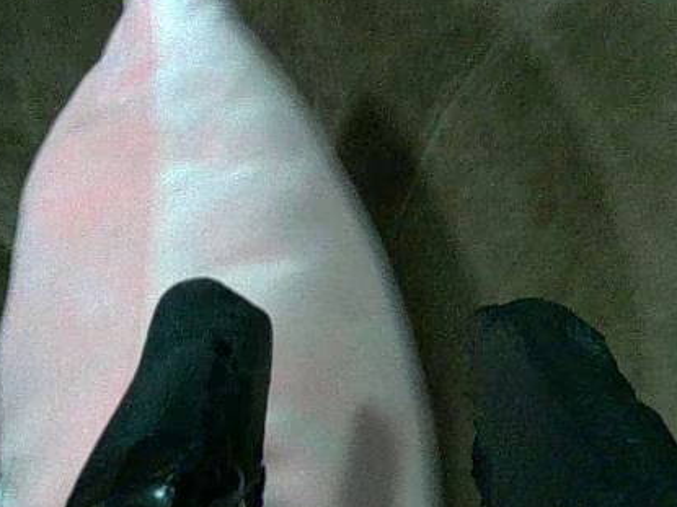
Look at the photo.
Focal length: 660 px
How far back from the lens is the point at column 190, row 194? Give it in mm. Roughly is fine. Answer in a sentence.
The z-distance from the camera to the point at column 190, row 194 is 215 millimeters.
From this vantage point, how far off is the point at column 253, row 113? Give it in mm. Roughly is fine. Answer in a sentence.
Seen from the camera, the point at column 253, row 113 lies at a depth of 226 millimeters.
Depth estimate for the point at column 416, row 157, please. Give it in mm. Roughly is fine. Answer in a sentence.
The point at column 416, row 157 is at a depth of 261 millimeters.
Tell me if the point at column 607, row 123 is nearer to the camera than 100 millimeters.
no
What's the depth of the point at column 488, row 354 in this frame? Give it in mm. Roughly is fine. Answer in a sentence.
The range from the camera to the point at column 488, row 354 is 91 millimeters.
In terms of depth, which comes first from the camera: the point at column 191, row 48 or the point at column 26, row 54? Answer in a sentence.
In the comparison between the point at column 191, row 48 and the point at column 26, row 54, the closer to the camera is the point at column 191, row 48.
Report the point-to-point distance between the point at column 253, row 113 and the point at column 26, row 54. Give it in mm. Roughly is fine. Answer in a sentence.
The estimated distance from the point at column 26, row 54 to the point at column 253, row 113 is 267 millimeters.
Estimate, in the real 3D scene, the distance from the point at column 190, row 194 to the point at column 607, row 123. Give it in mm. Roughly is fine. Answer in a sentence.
Measured in 3D, the distance from the point at column 190, row 194 to the point at column 607, row 123 is 139 millimeters.
